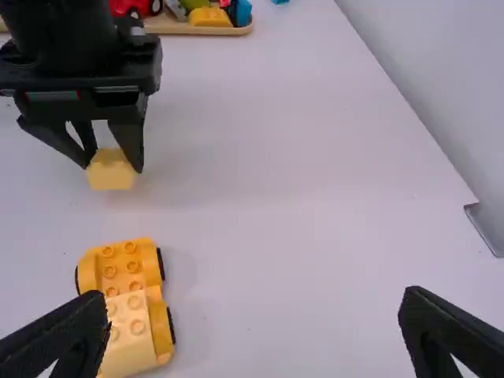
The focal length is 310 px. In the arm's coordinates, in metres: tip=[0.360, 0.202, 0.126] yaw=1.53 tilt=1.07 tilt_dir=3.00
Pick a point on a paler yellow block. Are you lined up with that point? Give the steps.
Paler yellow block: pixel (109, 171)
Going straight down, the gripper lands at: (214, 364)
Error right in the image ~ -0.098 m
Error up in the image ~ 0.132 m
Image right, in the arm's axes = (cos(yaw), sin(yaw)) = (cos(1.53), sin(1.53)) = (0.041, 0.999)
Image up, in the arm's axes = (-sin(yaw), cos(yaw)) = (-0.999, 0.041)
Move = error right * image right + error up * image up = -0.098 * (0.041, 0.999) + 0.132 * (-0.999, 0.041) = (-0.136, -0.092) m
New position = tip + move = (0.360, 0.202) + (-0.136, -0.092) = (0.224, 0.110) m
Distance to move = sqrt((-0.136)**2 + (-0.092)**2) = 0.164 m
Lined up (within 0.02 m)? 0.164 >= 0.02, so no
